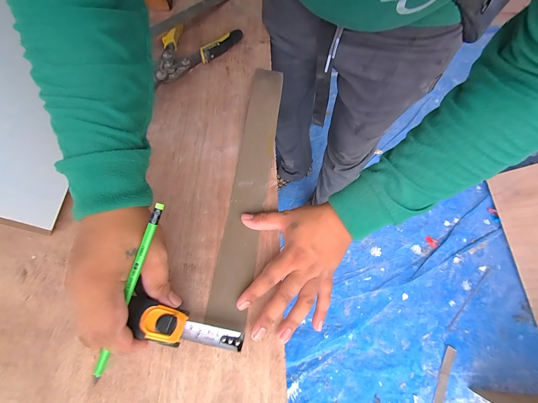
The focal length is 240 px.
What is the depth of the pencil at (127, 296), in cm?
21.1
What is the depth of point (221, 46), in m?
0.462
